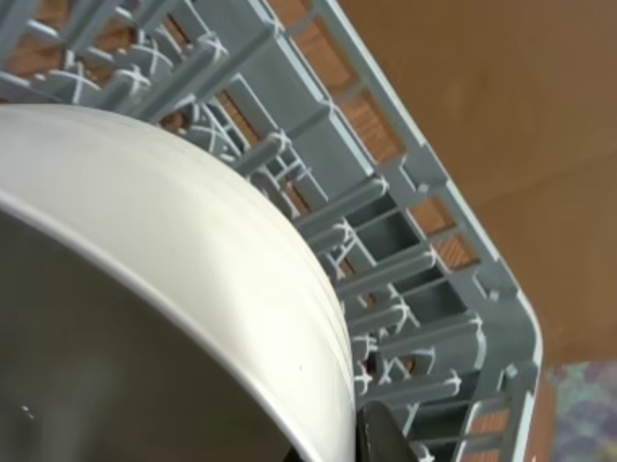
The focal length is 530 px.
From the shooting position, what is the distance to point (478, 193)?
504mm

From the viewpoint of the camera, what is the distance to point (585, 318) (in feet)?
1.691

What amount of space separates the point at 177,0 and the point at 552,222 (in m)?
0.372

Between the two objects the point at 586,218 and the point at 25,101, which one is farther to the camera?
the point at 586,218

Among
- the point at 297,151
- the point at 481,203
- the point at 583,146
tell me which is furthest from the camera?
the point at 481,203

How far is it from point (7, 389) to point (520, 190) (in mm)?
449

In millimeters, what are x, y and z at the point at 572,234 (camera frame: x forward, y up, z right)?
(479, -3, 250)

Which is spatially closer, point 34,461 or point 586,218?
point 34,461

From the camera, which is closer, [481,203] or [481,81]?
[481,81]

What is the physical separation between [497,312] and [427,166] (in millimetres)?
118

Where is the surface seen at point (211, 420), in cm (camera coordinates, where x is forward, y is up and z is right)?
(13.3, -4.8, -2.4)

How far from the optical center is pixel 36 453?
13.6cm

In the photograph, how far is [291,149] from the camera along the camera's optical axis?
0.362 m

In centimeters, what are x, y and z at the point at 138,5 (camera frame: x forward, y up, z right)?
(31.5, 13.1, -9.8)

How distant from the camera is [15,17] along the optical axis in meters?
0.223

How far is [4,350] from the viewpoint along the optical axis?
0.136 m

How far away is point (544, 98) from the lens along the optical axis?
433 millimetres

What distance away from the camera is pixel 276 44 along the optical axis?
0.335 meters

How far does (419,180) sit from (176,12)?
7.54 inches

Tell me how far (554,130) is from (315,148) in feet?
0.741

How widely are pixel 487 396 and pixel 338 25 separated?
255mm

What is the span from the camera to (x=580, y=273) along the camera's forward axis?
1.619 ft

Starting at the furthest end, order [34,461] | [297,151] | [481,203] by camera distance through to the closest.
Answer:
[481,203]
[297,151]
[34,461]
